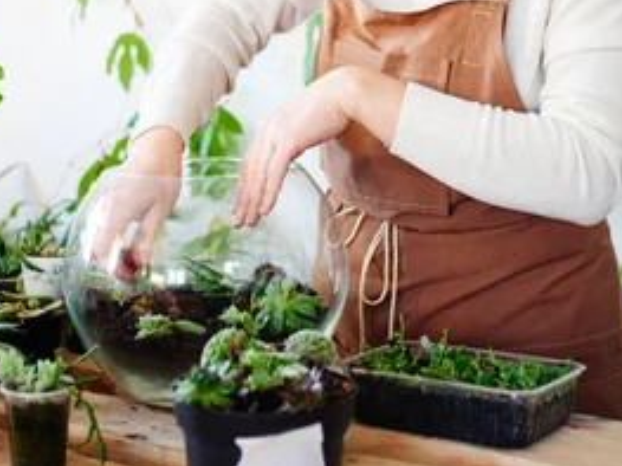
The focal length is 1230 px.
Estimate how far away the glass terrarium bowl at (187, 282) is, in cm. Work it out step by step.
Endpoints: (61, 284), (347, 282)
True span ≈ 27.3 cm
Span in the image = √((347 − 61)² + (284 − 282)²) = 286 px
Distance = focal length × true span / span in the image = 1230 × 27.3 / 286 = 117.4 cm
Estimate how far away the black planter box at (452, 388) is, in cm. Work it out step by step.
Endpoints: (352, 378), (575, 409)
True span ≈ 20.7 cm
Span in the image = √((575 − 352)² + (409 − 378)²) = 225 px
Distance = focal length × true span / span in the image = 1230 × 20.7 / 225 = 113.2 cm
